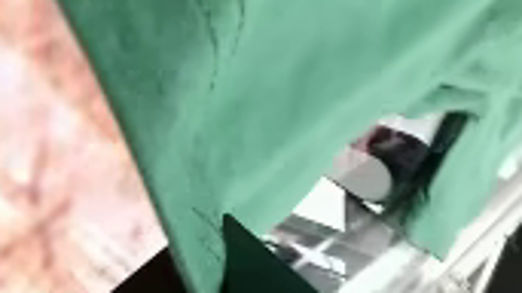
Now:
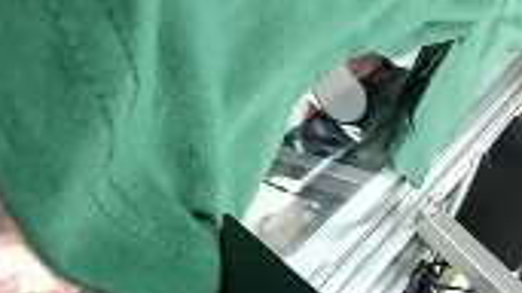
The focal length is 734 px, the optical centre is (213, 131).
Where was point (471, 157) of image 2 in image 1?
[496, 237]
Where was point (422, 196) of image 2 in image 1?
[443, 274]
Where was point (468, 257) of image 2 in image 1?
out of view
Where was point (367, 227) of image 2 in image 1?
out of view
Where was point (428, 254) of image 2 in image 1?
out of view
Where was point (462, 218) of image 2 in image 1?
out of view
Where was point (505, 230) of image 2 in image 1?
out of view
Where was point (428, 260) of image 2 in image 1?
out of view
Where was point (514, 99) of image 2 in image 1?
out of view
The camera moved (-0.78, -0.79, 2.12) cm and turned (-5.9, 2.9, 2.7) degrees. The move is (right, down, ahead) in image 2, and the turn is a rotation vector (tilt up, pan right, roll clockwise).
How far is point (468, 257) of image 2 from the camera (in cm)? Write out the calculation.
Same point in image 1: out of view, so can't triangulate
Depth by eye ≈ 54.6 cm
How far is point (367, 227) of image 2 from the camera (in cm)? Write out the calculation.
Same point in image 1: out of view, so can't triangulate
Depth by eye ≈ 53.4 cm
